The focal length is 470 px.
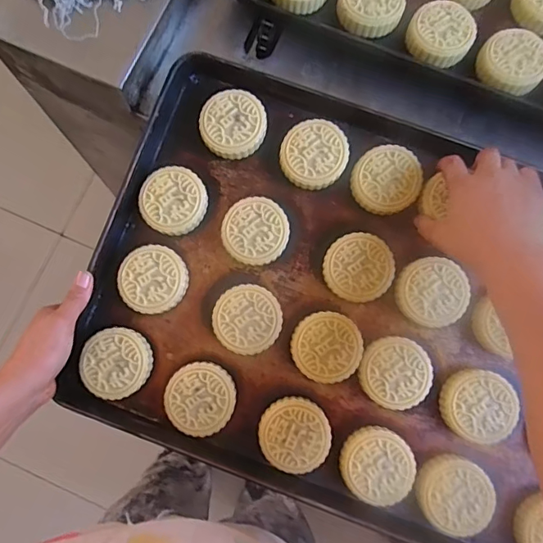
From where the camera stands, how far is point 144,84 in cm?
52.4

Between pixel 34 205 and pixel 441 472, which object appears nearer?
pixel 441 472

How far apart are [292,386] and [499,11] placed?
0.485 m

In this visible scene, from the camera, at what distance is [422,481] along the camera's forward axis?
0.490 meters

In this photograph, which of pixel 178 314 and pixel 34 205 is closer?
pixel 178 314

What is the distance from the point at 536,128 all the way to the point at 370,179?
219mm

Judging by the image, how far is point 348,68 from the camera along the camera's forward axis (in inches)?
21.69

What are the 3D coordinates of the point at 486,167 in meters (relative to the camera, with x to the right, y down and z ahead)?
(0.199, -0.097, 0.442)

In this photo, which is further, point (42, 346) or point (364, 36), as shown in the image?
point (364, 36)

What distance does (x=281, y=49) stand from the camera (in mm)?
554

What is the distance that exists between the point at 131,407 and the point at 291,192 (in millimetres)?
289

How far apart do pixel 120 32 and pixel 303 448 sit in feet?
1.546

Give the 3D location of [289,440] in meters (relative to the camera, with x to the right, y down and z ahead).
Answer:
(0.018, 0.168, 0.477)

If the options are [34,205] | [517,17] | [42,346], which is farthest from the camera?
[34,205]

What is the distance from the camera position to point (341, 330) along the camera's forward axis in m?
0.486

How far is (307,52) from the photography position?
554mm

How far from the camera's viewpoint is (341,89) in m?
0.545

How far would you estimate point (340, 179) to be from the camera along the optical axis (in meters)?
0.521

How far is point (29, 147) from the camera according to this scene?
1602mm

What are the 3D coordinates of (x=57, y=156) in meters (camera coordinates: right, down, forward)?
(-0.768, -0.414, 1.661)

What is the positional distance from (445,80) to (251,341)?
382 millimetres

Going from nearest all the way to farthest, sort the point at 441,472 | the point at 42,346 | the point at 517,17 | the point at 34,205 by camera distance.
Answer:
the point at 42,346, the point at 441,472, the point at 517,17, the point at 34,205

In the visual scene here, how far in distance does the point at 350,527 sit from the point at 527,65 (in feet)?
3.885
